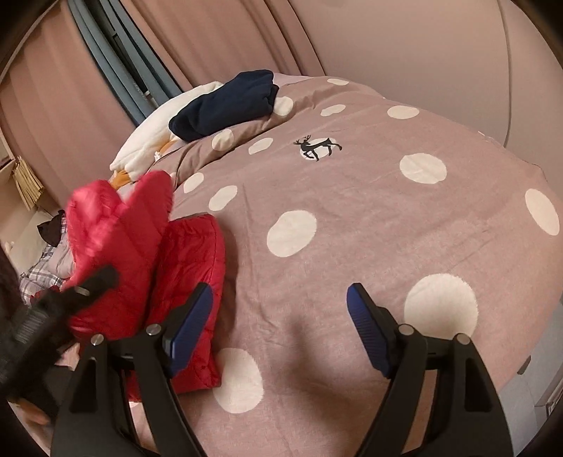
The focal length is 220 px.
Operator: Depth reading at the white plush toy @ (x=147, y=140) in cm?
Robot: 62.6 cm
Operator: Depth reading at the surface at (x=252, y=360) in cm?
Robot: 17.2 cm
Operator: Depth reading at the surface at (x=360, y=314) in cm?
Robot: 9.6 cm
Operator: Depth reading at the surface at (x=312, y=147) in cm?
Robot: 36.6 cm
